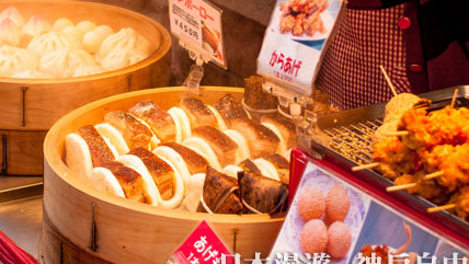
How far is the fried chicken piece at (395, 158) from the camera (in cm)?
150.6
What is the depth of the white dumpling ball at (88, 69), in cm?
288.5
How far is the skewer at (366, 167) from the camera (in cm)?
150.3
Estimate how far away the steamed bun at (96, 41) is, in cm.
324.0
